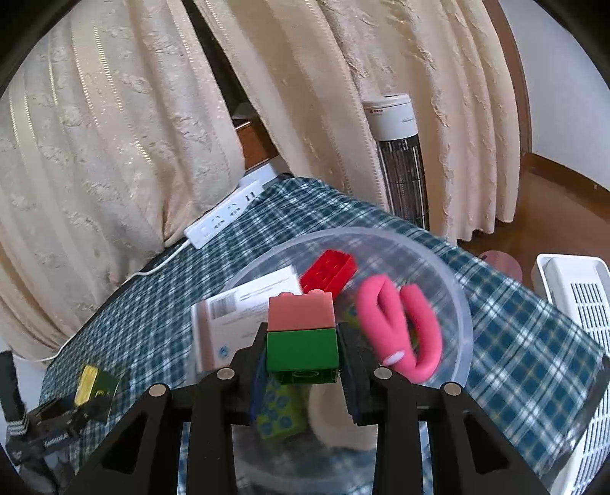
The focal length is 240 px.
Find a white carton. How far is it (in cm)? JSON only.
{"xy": [244, 304], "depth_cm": 18.2}
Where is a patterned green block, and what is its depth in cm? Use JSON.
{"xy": [280, 415], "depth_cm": 13.5}
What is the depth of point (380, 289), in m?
0.152
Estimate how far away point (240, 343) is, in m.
0.167
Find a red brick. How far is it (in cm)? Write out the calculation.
Position in the image: (329, 268)
Opposite edges: (313, 263), (343, 287)
Size in pixels = √((343 − 313)² + (287 − 263)²) = 38 px
Actual size ≈ 3.7 cm
Distance from the camera = focal length × actual size / size in pixels = 240 × 3.7 / 38 = 23.4 cm
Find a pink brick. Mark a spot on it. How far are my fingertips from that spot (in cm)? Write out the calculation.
Where the fingertips would meet: at (308, 332), depth ≈ 12.9 cm
Pink brick: at (300, 313), depth ≈ 10.8 cm
Ahead = object depth − fingertip depth = 10.8 − 12.9 = -2.1 cm
Right of the fingertips ≈ -0.4 cm
Down from the fingertips ≈ -1.5 cm
Straight-line distance = √(ahead² + right² + down²) = √((-2.1)² + (-0.4)² + (-1.5)²) = 2.6 cm
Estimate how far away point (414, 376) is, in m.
0.113
